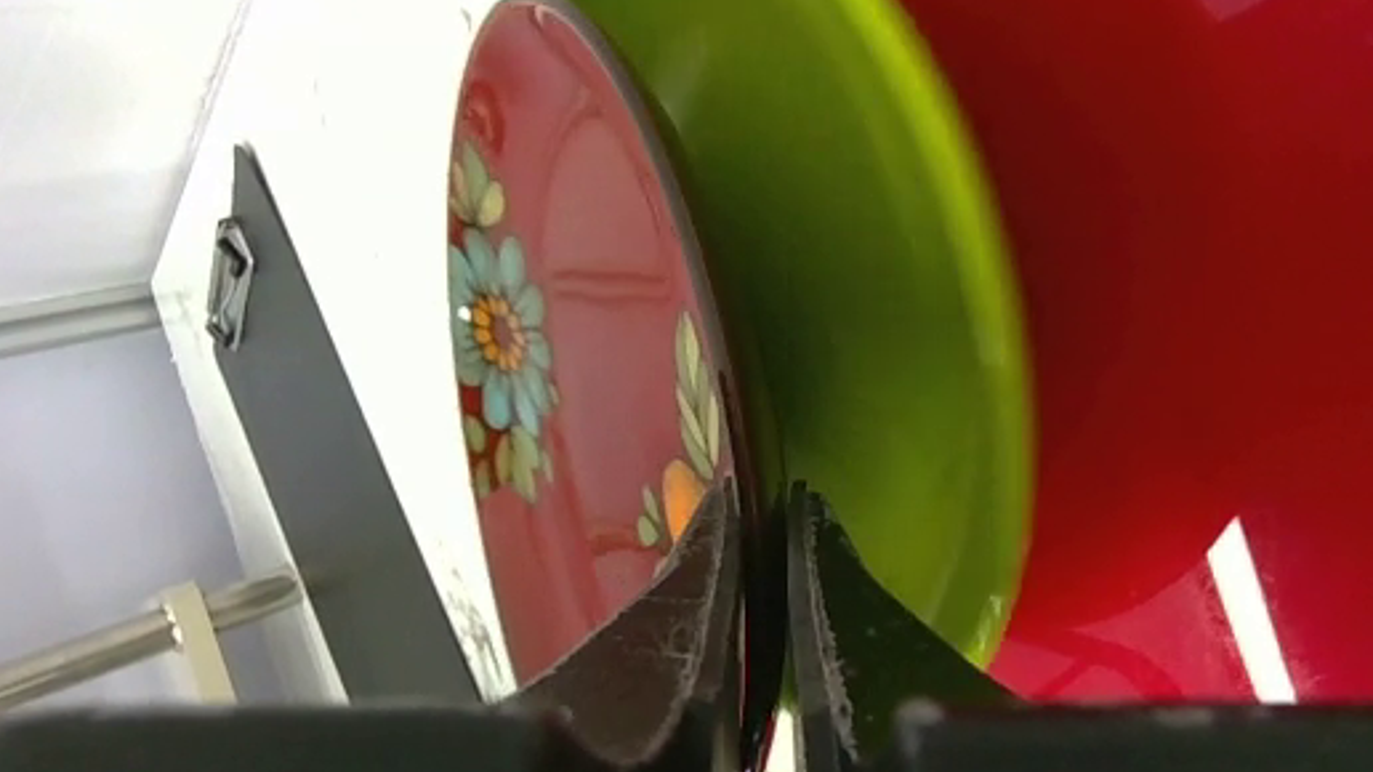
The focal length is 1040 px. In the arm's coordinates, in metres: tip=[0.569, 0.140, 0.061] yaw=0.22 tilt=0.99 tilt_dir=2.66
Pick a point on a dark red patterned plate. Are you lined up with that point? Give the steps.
Dark red patterned plate: at (562, 339)
Where the gripper would land if lowered vertically: (891, 468)
Offset right in the picture: about -0.084 m
Offset up in the picture: about 0.005 m
Picture right, in the arm's axes = (cos(yaw), sin(yaw)) = (cos(0.22), sin(0.22)) = (0.976, 0.218)
Picture up, in the arm's axes = (-sin(yaw), cos(yaw)) = (-0.218, 0.976)
Move = offset right * picture right + offset up * picture up = -0.084 * (0.976, 0.218) + 0.005 * (-0.218, 0.976) = (-0.083, -0.013) m
Target = tip + move = (0.569, 0.140) + (-0.083, -0.013) = (0.486, 0.127) m
Length of the move = sqrt((-0.083)^2 + (-0.013)^2) = 0.084 m
Lined up (within 0.02 m)? 0.084 >= 0.02, so no
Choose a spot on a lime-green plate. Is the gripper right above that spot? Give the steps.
Lime-green plate: at (868, 235)
Where the gripper would land if lowered vertically: (891, 468)
Offset right in the picture: about -0.004 m
Offset up in the picture: about 0.037 m
Picture right, in the arm's axes = (cos(yaw), sin(yaw)) = (cos(0.22), sin(0.22)) = (0.976, 0.218)
Picture up, in the arm's axes = (-sin(yaw), cos(yaw)) = (-0.218, 0.976)
Move = offset right * picture right + offset up * picture up = -0.004 * (0.976, 0.218) + 0.037 * (-0.218, 0.976) = (-0.012, 0.035) m
Target = tip + move = (0.569, 0.140) + (-0.012, 0.035) = (0.557, 0.175) m
Length of the move = sqrt((-0.012)^2 + 0.035^2) = 0.037 m
Lined up (within 0.02 m)? 0.037 >= 0.02, so no
